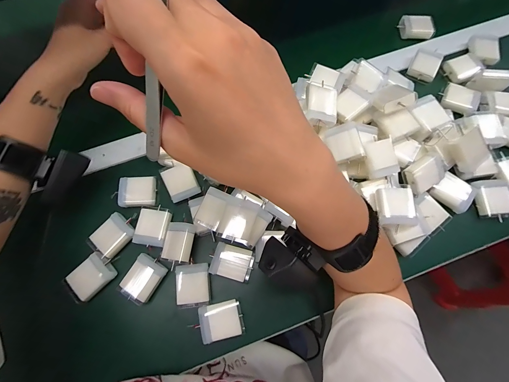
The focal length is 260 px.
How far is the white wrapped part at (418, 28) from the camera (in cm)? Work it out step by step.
Opposite edges: (397, 27), (434, 27)
Actual span ≈ 6.7 cm
Apparent span = 434 - 397 = 37 px
Distance = focal length * actual span / apparent span = 260 * 6.7 / 37 = 47.1 cm
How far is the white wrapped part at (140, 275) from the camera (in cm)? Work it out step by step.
Opposite edges: (155, 260), (129, 298)
Actual span ≈ 6.1 cm
Apparent span = sqrt((155 - 129)^2 + (298 - 260)^2) = 46 px
Distance = focal length * actual span / apparent span = 260 * 6.1 / 46 = 34.5 cm
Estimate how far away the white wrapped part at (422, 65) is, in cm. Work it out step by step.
Opposite edges: (431, 50), (418, 80)
Actual span ≈ 5.3 cm
Apparent span = sqrt((431 - 418)^2 + (80 - 50)^2) = 33 px
Distance = focal length * actual span / apparent span = 260 * 5.3 / 33 = 41.8 cm
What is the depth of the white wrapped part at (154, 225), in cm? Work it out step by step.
Opposite edges: (158, 208), (146, 245)
Actual span ≈ 5.2 cm
Apparent span = sqrt((158 - 146)^2 + (245 - 208)^2) = 39 px
Distance = focal length * actual span / apparent span = 260 * 5.2 / 39 = 34.7 cm
